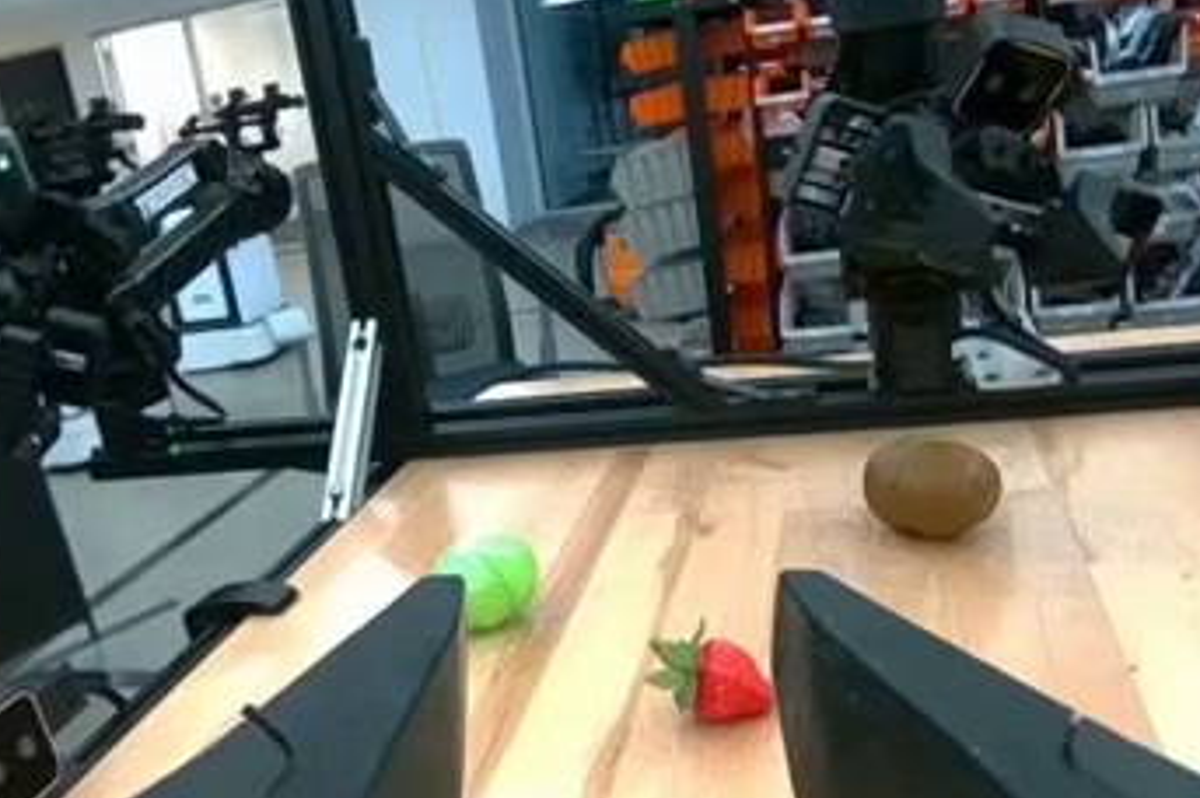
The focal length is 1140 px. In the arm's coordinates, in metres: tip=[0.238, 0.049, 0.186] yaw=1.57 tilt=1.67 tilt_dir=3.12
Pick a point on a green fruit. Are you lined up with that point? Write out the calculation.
Green fruit: at (491, 561)
Spot straight below the gripper: below the picture
Gap right in the picture ≈ -0.043 m
Gap up in the picture ≈ 0.406 m
Picture right, in the arm's axes = (cos(yaw), sin(yaw)) = (cos(1.57), sin(1.57)) = (0.001, 1.000)
Picture up, in the arm's axes = (-sin(yaw), cos(yaw)) = (-1.000, 0.001)
Move = gap right × picture right + gap up × picture up = -0.043 × (0.001, 1.000) + 0.406 × (-1.000, 0.001) = (-0.406, -0.043) m
New position = tip + move = (0.238, 0.049) + (-0.406, -0.043) = (-0.168, 0.006) m
Length of the move = √((-0.406)² + (-0.043)²) = 0.408 m
Lined up (within 0.02 m)? 0.408 ≥ 0.02, so no
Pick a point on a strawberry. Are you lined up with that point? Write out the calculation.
Strawberry: at (718, 684)
Spot straight below the gripper: below the picture
Gap right in the picture ≈ 0.043 m
Gap up in the picture ≈ 0.294 m
Picture right, in the arm's axes = (cos(yaw), sin(yaw)) = (cos(1.57), sin(1.57)) = (0.001, 1.000)
Picture up, in the arm's axes = (-sin(yaw), cos(yaw)) = (-1.000, 0.001)
Move = gap right × picture right + gap up × picture up = 0.043 × (0.001, 1.000) + 0.294 × (-1.000, 0.001) = (-0.294, 0.043) m
New position = tip + move = (0.238, 0.049) + (-0.294, 0.043) = (-0.056, 0.092) m
Length of the move = √((-0.294)² + 0.043²) = 0.297 m
Lined up (within 0.02 m)? 0.297 ≥ 0.02, so no
